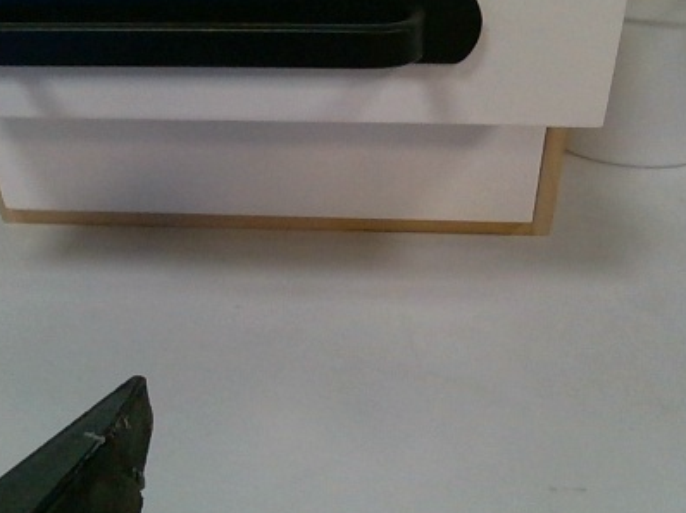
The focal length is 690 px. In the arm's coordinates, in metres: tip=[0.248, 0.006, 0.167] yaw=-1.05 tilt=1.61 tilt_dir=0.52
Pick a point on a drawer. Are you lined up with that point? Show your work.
Drawer: at (533, 9)
Going straight down, the gripper lands: below the picture
Gap right in the picture ≈ 0.054 m
Gap up in the picture ≈ 0.181 m
Picture right, in the arm's axes = (cos(yaw), sin(yaw)) = (cos(-1.05), sin(-1.05)) = (0.498, -0.867)
Picture up, in the arm's axes = (-sin(yaw), cos(yaw)) = (0.867, 0.498)
Move = gap right × picture right + gap up × picture up = 0.054 × (0.498, -0.867) + 0.181 × (0.867, 0.498) = (0.184, 0.043) m
Target = tip + move = (0.248, 0.006) + (0.184, 0.043) = (0.432, 0.049) m
Length of the move = √(0.184² + 0.043²) = 0.189 m
Lined up (within 0.02 m)? 0.189 ≥ 0.02, so no
